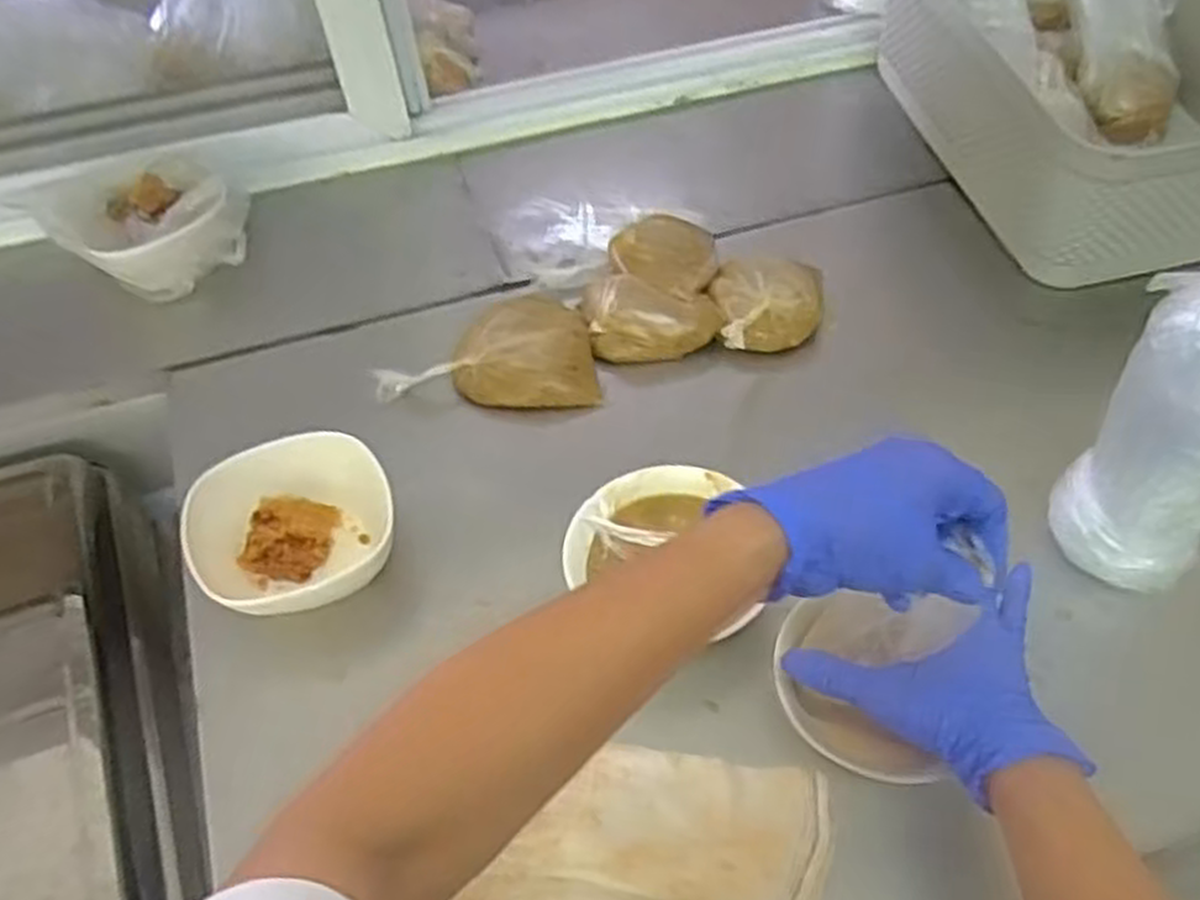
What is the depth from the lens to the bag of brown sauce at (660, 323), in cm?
78.2
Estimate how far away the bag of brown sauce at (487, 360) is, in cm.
77.1
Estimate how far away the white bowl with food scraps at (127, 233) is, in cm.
81.3
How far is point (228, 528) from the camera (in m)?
0.617
